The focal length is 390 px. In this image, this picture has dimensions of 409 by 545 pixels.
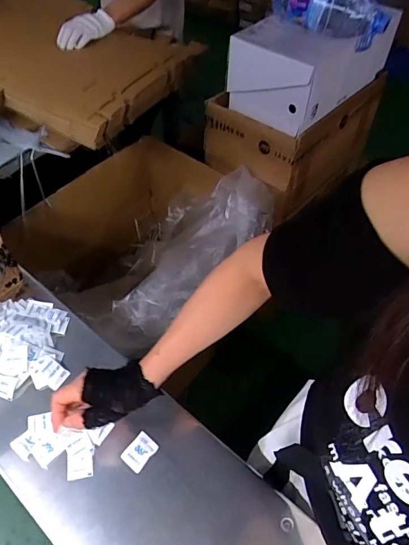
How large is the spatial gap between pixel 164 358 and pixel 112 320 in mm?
357

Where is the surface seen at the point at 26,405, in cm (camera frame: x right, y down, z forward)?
(-27.3, 20.4, 57.8)

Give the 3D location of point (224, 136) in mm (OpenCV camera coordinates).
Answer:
(48, -342, 996)

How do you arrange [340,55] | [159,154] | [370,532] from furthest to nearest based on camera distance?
[159,154], [340,55], [370,532]

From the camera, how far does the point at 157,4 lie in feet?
3.839

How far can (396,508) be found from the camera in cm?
24.9

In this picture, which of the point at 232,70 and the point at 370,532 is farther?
the point at 232,70

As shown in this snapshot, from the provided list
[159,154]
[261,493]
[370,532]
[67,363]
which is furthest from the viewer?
[159,154]

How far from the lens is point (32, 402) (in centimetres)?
58.0

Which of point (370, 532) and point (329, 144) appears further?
point (329, 144)

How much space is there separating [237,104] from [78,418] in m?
0.804

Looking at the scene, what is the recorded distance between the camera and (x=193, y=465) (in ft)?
1.726

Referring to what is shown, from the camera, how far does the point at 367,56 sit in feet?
2.898

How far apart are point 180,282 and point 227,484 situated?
432mm

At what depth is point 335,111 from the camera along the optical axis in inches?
36.82

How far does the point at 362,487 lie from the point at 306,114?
77.3 cm

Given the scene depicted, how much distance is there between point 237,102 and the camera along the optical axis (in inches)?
37.60

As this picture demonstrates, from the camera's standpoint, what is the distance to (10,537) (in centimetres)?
49.9

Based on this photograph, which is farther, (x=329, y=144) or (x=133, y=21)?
(x=133, y=21)

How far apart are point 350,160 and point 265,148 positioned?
0.323 m

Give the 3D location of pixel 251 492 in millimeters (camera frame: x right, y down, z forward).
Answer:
(61, 289, 507)

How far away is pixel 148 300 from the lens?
0.819 meters

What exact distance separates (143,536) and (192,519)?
0.064 meters
